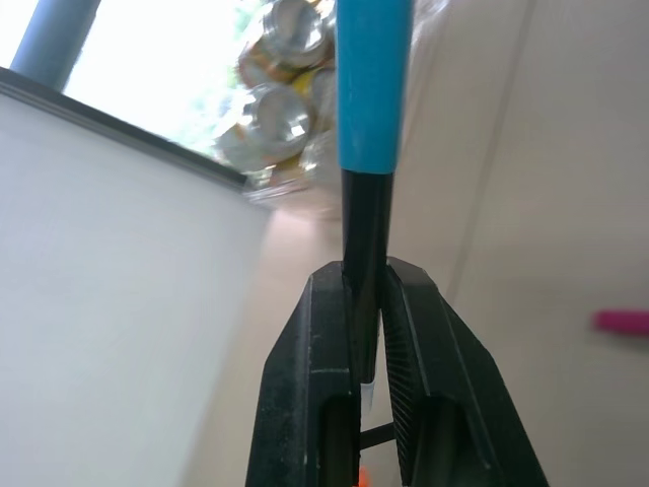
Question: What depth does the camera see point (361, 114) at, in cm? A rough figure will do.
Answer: 7

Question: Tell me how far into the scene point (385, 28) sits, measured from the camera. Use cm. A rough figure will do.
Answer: 6

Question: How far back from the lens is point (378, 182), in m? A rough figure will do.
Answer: 0.08

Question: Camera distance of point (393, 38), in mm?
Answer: 65

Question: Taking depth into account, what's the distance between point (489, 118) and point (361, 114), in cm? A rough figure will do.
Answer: 23

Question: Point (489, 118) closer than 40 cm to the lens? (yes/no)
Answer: yes

